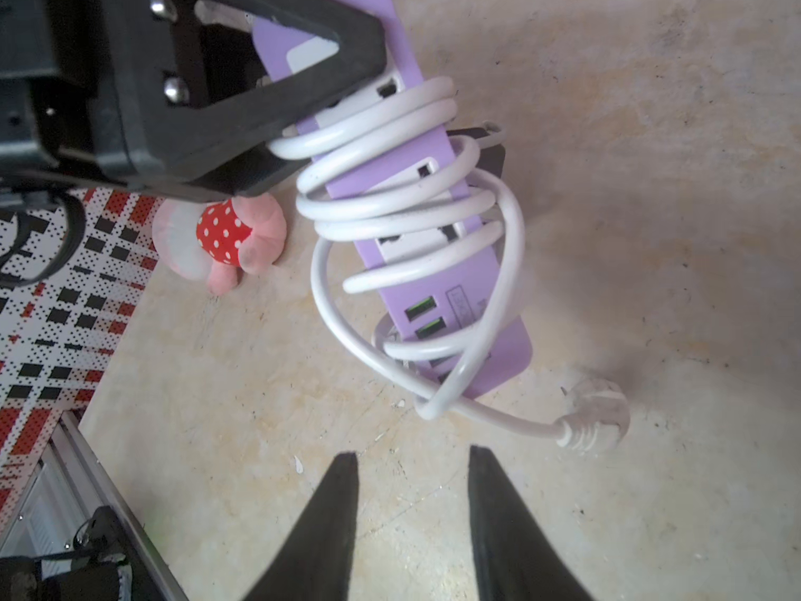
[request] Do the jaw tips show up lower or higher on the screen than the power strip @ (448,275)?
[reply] lower
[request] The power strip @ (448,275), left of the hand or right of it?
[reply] right
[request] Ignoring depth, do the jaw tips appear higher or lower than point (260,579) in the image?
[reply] higher
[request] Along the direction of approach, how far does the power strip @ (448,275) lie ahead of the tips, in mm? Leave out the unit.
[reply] 60
